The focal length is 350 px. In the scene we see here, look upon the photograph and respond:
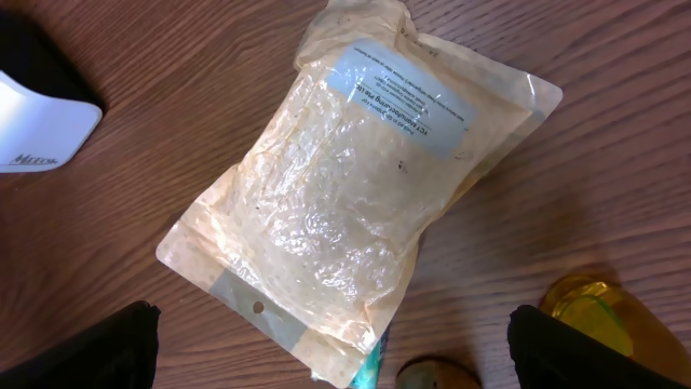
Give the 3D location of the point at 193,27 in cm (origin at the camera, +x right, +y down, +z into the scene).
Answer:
(-10.5, -11.7, 24.6)

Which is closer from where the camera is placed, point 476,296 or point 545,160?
point 545,160

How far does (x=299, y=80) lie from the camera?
18.4 centimetres

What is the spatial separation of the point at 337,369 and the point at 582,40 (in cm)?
24.5

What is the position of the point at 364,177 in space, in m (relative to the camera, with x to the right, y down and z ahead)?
(0.012, -0.009, 0.197)

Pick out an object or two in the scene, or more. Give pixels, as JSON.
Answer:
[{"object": "tan clear-fronted plastic pouch", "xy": [356, 205]}]

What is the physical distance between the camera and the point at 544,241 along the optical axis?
0.218 m

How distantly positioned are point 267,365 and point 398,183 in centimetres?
21.4

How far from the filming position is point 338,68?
181mm

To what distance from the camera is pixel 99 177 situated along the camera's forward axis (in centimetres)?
30.4

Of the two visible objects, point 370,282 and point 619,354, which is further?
point 370,282

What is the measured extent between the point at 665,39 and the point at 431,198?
143mm

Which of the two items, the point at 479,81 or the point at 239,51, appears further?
the point at 239,51

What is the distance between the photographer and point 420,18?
20.7 centimetres

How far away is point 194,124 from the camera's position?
26.5 centimetres

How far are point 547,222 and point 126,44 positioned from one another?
32.3 centimetres

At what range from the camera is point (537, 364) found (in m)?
0.084

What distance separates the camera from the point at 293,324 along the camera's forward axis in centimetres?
23.6
